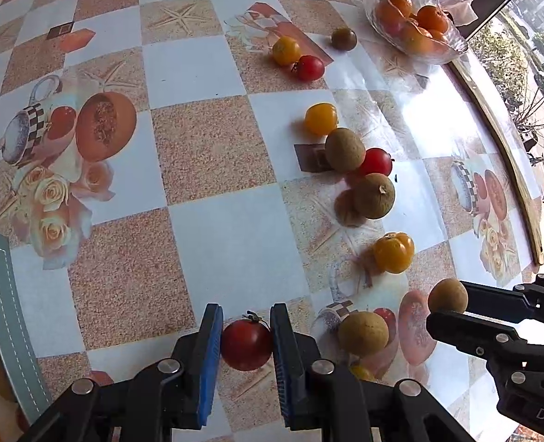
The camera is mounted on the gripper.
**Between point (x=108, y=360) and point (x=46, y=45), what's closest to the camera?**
Point (x=108, y=360).

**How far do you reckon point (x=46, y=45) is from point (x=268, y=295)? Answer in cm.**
26.9 centimetres.

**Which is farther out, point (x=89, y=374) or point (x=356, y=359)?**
Point (x=356, y=359).

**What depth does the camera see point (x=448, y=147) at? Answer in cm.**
22.0 centimetres.

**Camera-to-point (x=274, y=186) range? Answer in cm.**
16.5 centimetres.

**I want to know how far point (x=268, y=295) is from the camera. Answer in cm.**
14.9 centimetres.

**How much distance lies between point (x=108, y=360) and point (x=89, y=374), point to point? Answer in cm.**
1.6 centimetres.

